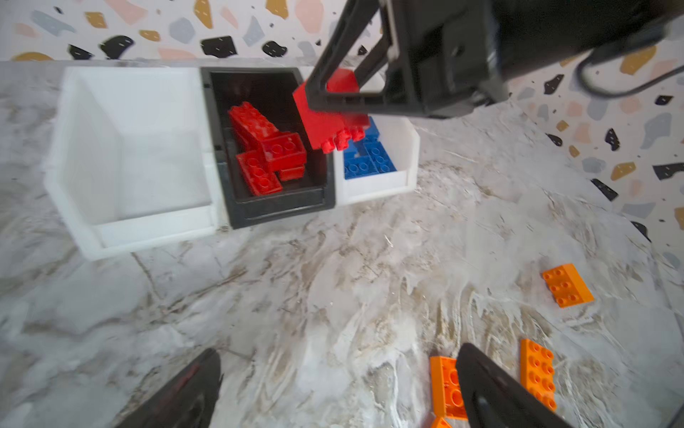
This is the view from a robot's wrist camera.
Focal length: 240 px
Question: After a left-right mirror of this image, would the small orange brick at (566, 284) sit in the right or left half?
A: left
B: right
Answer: A: left

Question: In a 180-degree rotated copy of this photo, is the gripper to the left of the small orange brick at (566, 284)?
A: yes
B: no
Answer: B: no

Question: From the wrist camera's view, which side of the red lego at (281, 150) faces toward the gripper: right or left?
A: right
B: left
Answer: A: right

